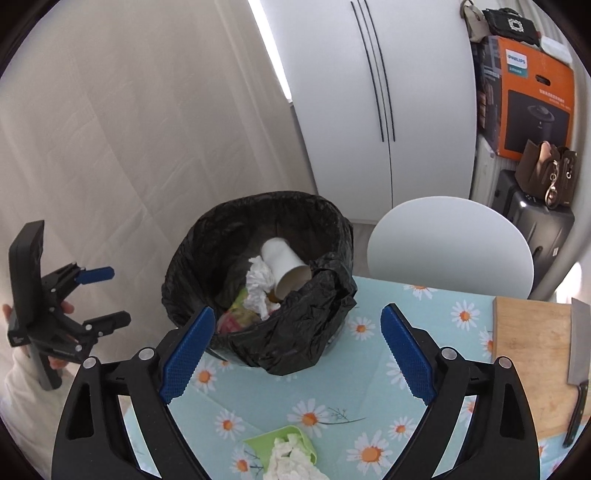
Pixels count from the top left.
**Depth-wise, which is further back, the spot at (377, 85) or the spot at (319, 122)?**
The spot at (319, 122).

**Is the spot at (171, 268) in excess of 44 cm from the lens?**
No.

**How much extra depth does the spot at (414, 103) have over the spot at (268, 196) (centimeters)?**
49.0 cm.

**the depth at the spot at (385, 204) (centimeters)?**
135.9 cm.

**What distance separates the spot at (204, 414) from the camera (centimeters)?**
28.3 cm.

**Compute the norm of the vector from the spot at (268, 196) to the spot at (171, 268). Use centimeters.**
18.2 cm.

